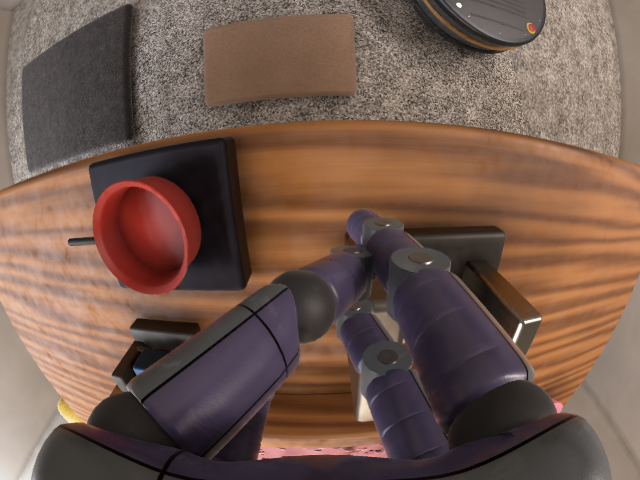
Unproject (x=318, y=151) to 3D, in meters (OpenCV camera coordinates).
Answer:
(-0.002, -0.100, 0.302)

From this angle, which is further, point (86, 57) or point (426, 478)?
point (86, 57)

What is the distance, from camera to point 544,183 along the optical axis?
0.311 m

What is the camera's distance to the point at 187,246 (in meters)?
0.244

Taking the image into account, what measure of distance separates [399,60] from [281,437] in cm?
123.6

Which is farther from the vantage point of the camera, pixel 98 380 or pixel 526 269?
pixel 98 380

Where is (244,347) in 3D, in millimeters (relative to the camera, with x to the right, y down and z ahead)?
(-16, 23, 54)

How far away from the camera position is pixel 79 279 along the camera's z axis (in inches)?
14.53

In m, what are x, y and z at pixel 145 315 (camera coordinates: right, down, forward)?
(-0.297, 0.129, 0.394)

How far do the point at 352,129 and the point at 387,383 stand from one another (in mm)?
269

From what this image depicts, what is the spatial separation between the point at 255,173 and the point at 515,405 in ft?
1.037

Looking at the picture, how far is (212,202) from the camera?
27.5cm

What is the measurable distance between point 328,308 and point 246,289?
31.6 cm

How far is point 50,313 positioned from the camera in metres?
0.408

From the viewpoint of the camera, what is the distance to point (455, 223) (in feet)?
1.102

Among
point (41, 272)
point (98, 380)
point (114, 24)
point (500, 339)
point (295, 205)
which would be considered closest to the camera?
point (500, 339)

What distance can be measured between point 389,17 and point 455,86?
15.71 inches

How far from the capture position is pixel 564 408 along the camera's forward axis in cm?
112.7

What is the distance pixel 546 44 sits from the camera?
2.649 feet

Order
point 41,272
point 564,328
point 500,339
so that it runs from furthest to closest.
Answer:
point 564,328 > point 41,272 > point 500,339

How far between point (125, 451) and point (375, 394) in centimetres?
8.7

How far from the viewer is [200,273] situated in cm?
30.8

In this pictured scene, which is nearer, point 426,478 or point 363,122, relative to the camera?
point 426,478
